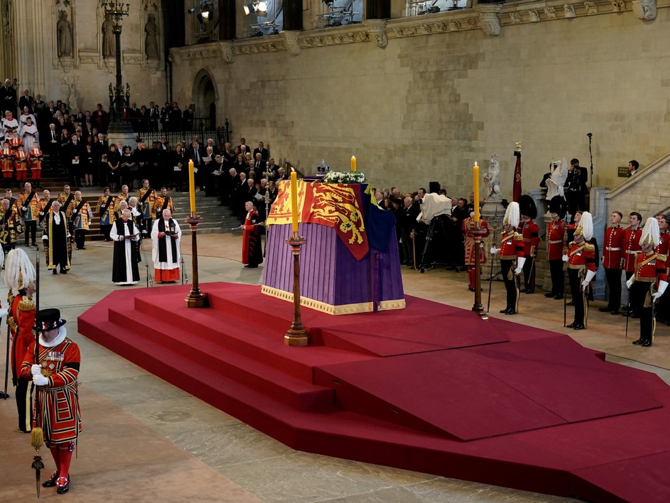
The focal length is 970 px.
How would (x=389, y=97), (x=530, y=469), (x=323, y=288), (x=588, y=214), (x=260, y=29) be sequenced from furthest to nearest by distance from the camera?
(x=260, y=29), (x=389, y=97), (x=588, y=214), (x=323, y=288), (x=530, y=469)

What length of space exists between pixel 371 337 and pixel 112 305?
515cm

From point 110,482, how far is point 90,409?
217 centimetres

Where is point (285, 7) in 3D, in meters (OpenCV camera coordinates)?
(-1.35, -6.65, 26.50)

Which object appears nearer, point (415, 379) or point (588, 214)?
point (415, 379)

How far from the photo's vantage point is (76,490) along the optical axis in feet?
25.4

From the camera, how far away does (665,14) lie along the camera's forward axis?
16855mm

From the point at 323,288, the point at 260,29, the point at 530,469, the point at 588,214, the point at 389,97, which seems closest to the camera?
the point at 530,469

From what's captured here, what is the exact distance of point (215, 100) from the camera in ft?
101

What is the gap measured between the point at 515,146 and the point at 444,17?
3728mm

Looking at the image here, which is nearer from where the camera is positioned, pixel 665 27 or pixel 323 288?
pixel 323 288

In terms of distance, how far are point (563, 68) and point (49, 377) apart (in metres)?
13.8

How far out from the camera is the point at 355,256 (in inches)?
426

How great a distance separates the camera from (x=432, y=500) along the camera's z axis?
24.8ft

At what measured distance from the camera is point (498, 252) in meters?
16.8

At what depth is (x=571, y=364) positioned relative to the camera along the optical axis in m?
9.90

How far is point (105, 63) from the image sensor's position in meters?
31.4

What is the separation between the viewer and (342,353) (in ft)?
32.3

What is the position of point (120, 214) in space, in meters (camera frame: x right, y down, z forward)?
(-4.35, -0.76, 19.63)

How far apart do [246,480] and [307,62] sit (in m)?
19.6

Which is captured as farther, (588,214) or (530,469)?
(588,214)

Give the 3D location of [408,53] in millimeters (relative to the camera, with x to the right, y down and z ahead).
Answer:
(1721, -4628, 22800)

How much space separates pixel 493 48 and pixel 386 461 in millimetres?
13831
